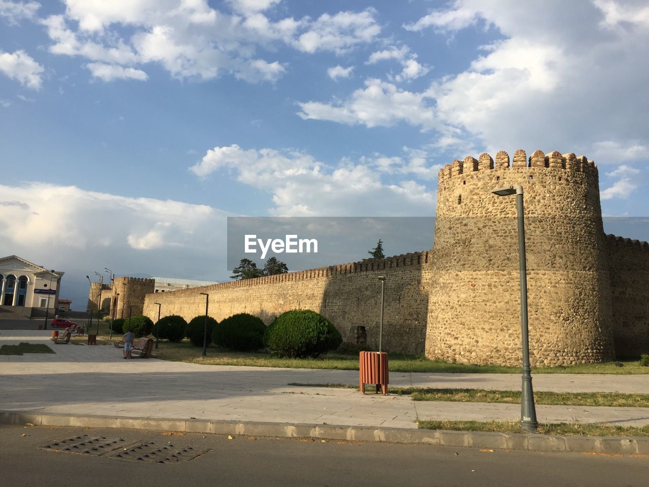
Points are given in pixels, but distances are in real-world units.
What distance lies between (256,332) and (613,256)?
53.1 ft

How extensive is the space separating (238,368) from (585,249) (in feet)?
39.9

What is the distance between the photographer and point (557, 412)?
7.85 meters

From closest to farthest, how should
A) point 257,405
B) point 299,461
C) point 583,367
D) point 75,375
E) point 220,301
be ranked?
point 299,461
point 257,405
point 75,375
point 583,367
point 220,301

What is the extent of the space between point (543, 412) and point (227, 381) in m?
6.91

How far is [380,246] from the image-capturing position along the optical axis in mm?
56188

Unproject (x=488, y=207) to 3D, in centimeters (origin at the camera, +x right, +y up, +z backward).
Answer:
(565, 125, -1727)

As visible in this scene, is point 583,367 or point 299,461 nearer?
point 299,461

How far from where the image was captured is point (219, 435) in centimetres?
632

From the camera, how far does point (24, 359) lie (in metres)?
17.0

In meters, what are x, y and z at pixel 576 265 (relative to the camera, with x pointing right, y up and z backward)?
(8.30, -0.71, -16.45)

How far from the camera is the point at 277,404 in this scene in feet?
27.2

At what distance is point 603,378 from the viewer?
43.9 ft

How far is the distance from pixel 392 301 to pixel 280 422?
17809mm

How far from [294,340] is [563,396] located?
38.4ft

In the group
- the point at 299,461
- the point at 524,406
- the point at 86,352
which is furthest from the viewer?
the point at 86,352

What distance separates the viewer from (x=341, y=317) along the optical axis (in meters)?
27.6

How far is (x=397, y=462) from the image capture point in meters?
5.22

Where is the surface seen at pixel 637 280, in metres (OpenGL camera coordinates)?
(13.16, -1.57, -21.02)

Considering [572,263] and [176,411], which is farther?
[572,263]

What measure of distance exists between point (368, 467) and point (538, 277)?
13.1 m

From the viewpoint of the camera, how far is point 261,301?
36469mm

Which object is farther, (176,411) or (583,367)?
(583,367)
